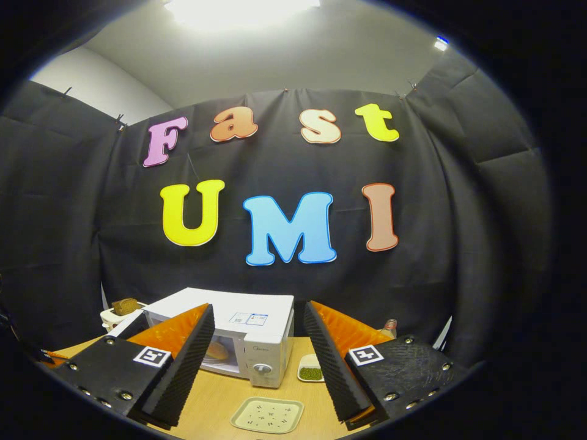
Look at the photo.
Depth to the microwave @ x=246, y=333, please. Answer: Looks like 13.3 inches.
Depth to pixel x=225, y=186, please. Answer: Looks like 30.1 inches.
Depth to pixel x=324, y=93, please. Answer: Looks like 33.3 inches.
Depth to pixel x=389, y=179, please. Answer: Looks like 29.6 inches.
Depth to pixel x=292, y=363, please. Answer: Looks like 17.9 inches.
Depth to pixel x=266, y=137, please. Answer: Looks like 31.2 inches.
